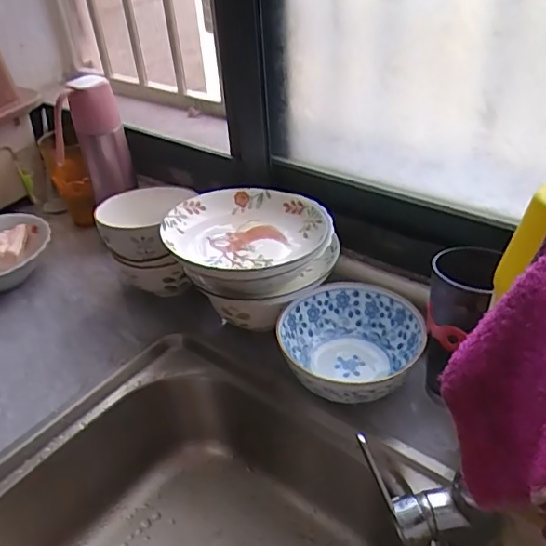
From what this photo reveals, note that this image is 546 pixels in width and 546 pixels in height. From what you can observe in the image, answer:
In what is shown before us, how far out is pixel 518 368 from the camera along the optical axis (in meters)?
0.222

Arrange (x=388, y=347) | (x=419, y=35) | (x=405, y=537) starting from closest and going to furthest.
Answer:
(x=405, y=537), (x=419, y=35), (x=388, y=347)

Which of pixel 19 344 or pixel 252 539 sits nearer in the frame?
pixel 252 539

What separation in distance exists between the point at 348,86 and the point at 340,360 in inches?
11.88

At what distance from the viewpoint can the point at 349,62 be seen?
1.953 ft

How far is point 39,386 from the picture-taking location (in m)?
0.629

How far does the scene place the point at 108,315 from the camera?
29.56 inches

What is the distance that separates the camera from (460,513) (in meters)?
0.414

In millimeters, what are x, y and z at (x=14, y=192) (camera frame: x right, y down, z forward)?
(-468, -146, 982)

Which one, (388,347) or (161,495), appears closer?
(388,347)

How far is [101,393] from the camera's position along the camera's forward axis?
0.606 metres

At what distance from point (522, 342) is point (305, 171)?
1.666ft

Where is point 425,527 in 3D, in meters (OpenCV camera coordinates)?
(0.116, 0.195, 0.415)

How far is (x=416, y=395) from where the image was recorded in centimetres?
62.3

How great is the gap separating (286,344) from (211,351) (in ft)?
0.391

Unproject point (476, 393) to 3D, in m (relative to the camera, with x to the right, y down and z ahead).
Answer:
(0.093, 0.056, 0.253)

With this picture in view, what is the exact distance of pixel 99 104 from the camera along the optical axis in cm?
86.5

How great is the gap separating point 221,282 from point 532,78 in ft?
1.095

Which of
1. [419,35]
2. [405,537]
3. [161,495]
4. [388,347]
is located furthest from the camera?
[161,495]

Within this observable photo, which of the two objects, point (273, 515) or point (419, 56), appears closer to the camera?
point (419, 56)

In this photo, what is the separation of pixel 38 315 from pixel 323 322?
1.337ft

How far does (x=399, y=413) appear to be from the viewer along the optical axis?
63.3 centimetres

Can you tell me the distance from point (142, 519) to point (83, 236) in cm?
47.9
